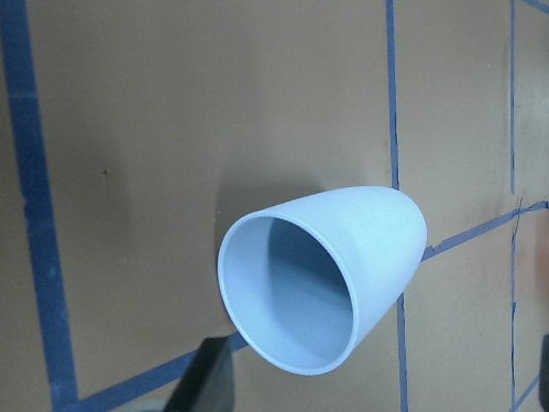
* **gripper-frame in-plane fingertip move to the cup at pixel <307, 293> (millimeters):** 37 left and 28 down
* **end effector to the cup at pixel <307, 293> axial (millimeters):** 117
